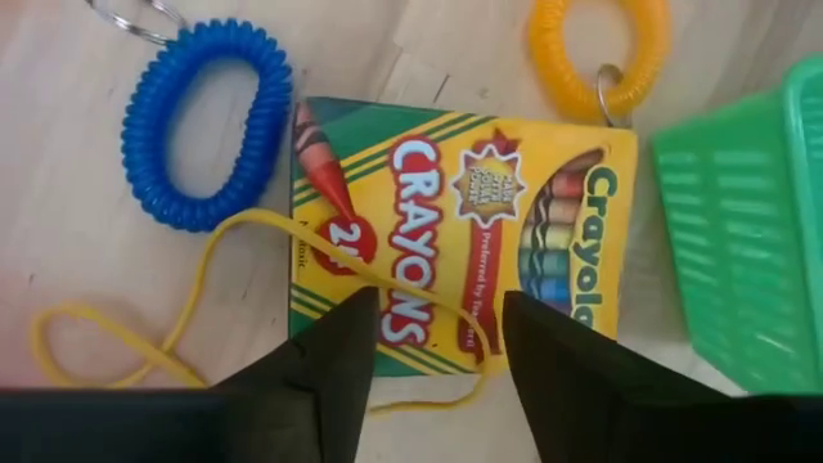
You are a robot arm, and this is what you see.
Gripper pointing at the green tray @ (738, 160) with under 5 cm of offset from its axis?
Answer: no
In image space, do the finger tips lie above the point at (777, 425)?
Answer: yes
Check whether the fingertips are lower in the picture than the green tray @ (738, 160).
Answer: yes
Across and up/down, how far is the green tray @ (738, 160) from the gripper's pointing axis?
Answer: right: 7.6 cm and up: 3.6 cm
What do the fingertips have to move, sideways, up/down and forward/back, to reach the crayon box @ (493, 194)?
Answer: right: 1.1 cm, up: 2.8 cm and forward: 0.6 cm
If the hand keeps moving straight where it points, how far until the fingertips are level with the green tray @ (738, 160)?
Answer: 1.4 cm
